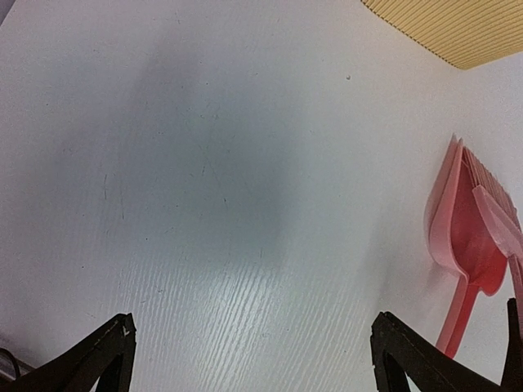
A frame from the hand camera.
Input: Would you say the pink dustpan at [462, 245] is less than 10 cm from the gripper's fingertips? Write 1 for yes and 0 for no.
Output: 0
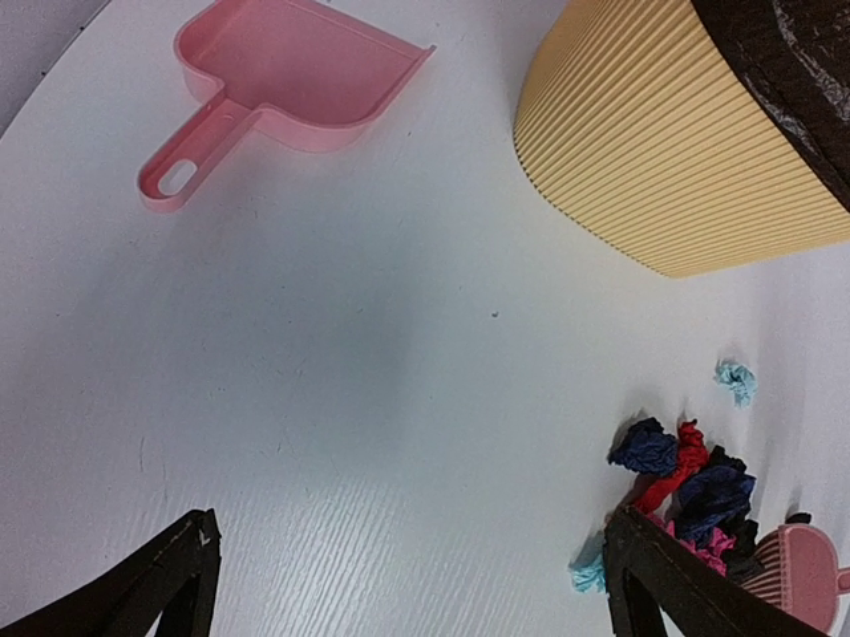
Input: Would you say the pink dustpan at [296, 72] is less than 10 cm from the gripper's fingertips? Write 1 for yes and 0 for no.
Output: 0
